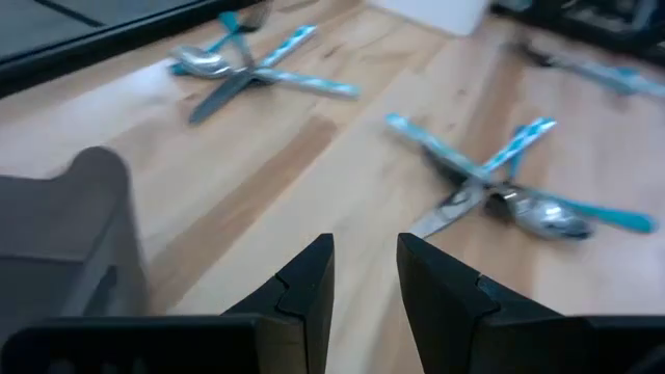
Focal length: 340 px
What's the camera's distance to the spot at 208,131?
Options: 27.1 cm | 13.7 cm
27.1 cm

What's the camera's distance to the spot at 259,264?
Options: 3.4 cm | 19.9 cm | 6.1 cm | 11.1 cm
19.9 cm

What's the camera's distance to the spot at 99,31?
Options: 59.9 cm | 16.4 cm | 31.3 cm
31.3 cm

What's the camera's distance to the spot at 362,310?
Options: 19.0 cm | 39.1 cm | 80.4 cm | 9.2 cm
19.0 cm

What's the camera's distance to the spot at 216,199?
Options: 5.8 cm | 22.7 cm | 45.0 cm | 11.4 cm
22.7 cm

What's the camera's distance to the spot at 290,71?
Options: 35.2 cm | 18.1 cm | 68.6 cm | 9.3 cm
35.2 cm

